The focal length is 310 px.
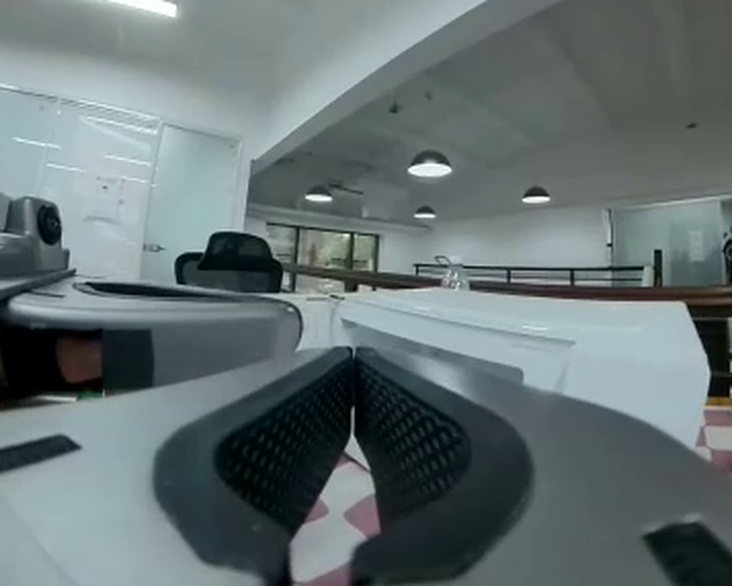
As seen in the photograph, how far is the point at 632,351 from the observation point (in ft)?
0.614

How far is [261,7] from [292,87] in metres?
1.015

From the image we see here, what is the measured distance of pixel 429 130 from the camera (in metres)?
3.964

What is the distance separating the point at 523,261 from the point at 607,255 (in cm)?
147.0

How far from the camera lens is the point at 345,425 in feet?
0.382

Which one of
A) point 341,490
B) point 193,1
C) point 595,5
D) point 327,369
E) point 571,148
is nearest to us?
point 327,369

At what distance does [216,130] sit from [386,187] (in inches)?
133.43

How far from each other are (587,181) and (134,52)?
6.613 metres

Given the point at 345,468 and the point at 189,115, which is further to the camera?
the point at 189,115

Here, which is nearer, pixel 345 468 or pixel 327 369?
pixel 327 369

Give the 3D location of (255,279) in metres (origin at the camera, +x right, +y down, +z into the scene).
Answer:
(-0.520, -0.049, 1.424)

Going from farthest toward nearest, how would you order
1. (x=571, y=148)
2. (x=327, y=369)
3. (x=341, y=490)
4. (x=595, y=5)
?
(x=571, y=148)
(x=595, y=5)
(x=341, y=490)
(x=327, y=369)

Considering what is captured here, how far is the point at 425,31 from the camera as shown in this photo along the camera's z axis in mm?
1145

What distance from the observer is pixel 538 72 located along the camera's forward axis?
2.475m

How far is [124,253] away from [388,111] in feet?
11.760

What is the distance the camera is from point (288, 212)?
5393mm

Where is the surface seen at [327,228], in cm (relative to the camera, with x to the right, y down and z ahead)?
(-73.4, -118.9, 567.2)

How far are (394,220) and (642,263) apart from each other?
14.439ft

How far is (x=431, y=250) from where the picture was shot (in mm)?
5928

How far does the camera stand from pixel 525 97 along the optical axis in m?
2.947

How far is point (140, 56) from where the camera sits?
2.313 metres

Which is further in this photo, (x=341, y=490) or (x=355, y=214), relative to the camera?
(x=355, y=214)

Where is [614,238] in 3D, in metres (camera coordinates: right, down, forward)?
(4.234, -0.677, 4.441)
